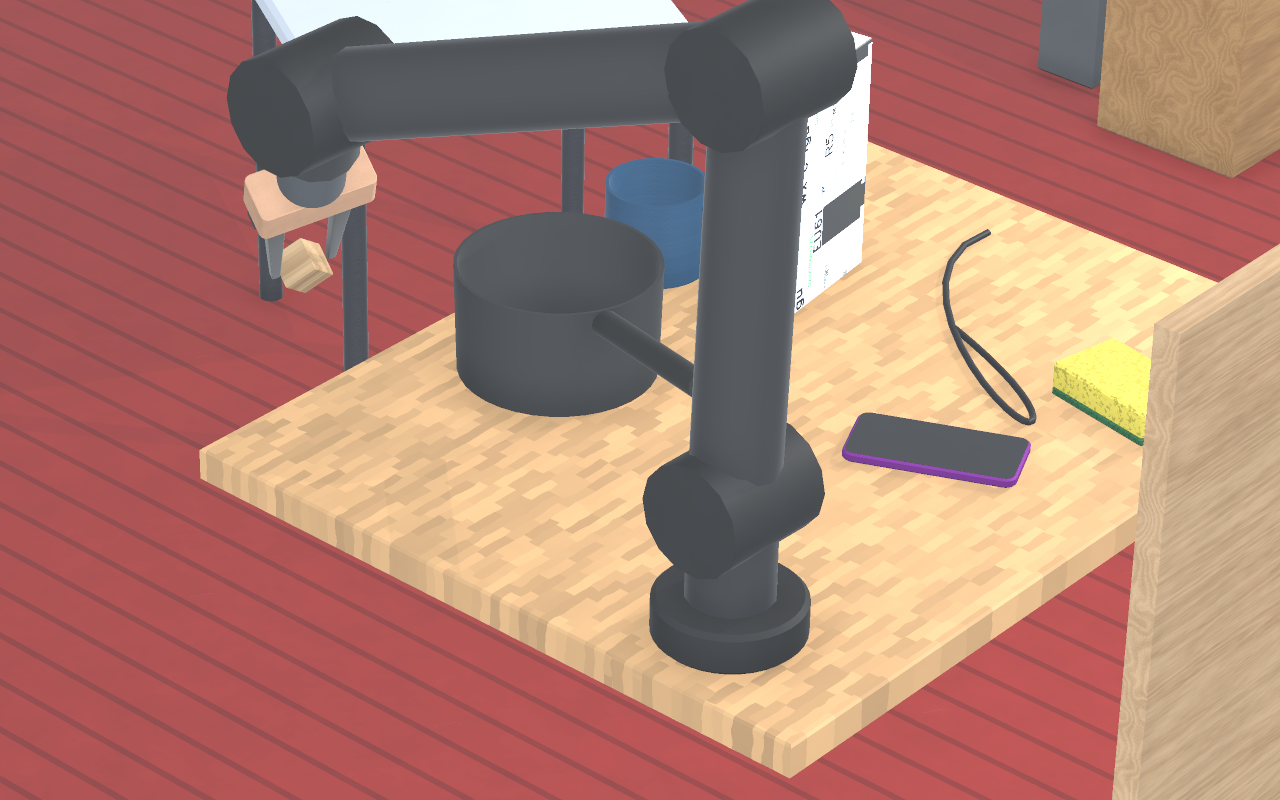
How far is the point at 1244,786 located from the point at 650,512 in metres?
0.48

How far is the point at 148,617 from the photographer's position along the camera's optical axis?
15.896ft

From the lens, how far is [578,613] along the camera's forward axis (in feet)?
11.07

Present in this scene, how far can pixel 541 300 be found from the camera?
12.287 feet

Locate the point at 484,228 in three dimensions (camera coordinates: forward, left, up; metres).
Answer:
(3.683, 0.126, 0.139)

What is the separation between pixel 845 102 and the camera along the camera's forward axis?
3.73 m

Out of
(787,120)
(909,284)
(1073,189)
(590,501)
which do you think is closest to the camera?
(787,120)

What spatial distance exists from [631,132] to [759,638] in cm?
258.4

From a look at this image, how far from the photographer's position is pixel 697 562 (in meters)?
3.27

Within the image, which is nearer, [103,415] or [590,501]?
[590,501]

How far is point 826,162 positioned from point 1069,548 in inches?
17.45

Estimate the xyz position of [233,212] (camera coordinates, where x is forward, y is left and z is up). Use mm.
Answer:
(5620, 504, 233)

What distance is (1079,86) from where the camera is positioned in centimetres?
595.8

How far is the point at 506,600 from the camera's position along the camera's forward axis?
338.7 centimetres

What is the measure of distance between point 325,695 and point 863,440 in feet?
4.21

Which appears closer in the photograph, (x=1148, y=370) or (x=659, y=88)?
(x=659, y=88)

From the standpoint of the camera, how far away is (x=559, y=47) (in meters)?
3.15
